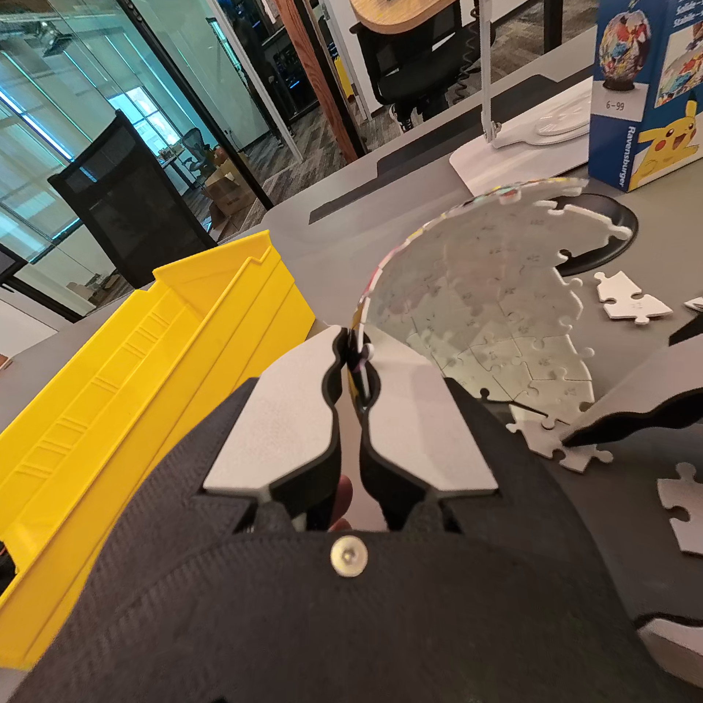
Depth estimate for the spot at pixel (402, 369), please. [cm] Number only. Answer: 9.8
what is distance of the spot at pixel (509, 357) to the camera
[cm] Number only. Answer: 17.8
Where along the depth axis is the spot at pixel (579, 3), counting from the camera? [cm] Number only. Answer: 252.3
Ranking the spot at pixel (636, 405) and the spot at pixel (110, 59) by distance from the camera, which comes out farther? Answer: spot at pixel (110, 59)
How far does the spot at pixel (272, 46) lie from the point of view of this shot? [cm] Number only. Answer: 469.6
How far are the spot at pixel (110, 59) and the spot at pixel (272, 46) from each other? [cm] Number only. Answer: 253.9
